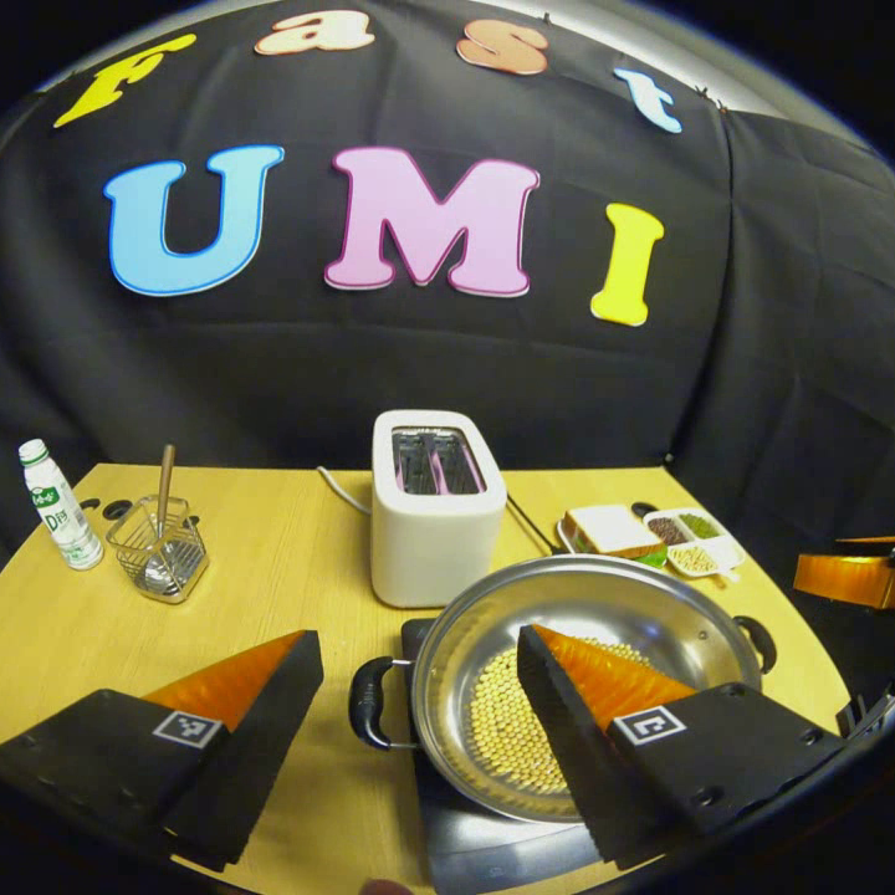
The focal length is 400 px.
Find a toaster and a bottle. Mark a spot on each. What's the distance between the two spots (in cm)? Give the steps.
Toaster: pixel (435, 470), depth ≈ 39.8 cm
Bottle: pixel (76, 542), depth ≈ 36.5 cm
Gap in the image plane ≈ 46.9 cm
Depth gap = 39.8 - 36.5 = 3.3 cm
Straight-line distance = √(gap in the image plane² + depth gap²) = √(46.9² + 3.3²) = 47.0 cm
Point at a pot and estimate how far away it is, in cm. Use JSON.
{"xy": [601, 598], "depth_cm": 29.2}
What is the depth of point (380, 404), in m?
0.73
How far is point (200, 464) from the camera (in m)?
0.73
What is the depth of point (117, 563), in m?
0.41
